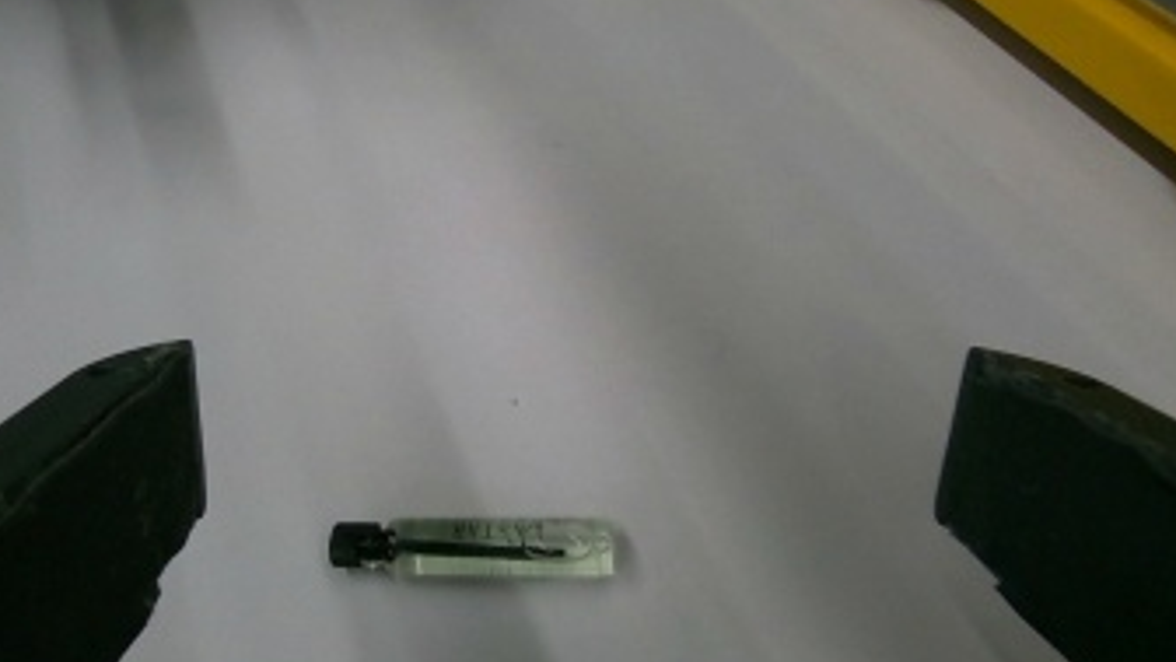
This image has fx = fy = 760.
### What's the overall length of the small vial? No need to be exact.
5 cm

